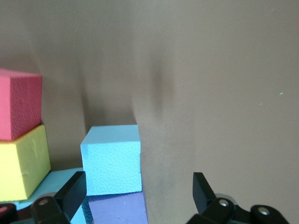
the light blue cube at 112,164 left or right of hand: left
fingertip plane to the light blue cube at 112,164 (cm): 1.3
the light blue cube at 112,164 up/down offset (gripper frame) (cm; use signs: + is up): 1.2
